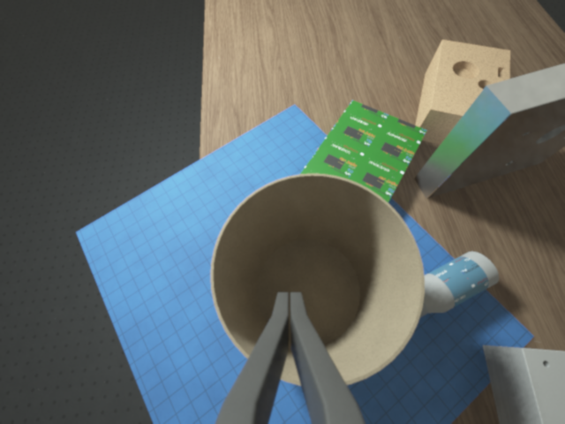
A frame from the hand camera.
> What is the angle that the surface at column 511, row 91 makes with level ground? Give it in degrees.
Around 0 degrees.
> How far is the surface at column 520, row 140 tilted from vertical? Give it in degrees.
Around 0 degrees.
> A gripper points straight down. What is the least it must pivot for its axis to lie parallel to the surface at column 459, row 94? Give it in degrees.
Around 90 degrees.
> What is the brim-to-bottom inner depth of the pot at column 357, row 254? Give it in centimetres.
Around 14.4 cm.
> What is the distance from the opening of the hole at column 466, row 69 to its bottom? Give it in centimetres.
Around 1.3 cm.
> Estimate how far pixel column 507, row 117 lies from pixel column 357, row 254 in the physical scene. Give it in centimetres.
Around 20.1 cm.
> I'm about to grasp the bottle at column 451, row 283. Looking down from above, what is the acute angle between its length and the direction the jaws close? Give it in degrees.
Around 26 degrees.
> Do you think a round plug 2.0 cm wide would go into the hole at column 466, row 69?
Yes.
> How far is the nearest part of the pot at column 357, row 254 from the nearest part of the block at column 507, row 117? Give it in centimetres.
Around 13.8 cm.
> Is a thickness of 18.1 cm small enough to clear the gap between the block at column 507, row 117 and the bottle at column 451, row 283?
No.
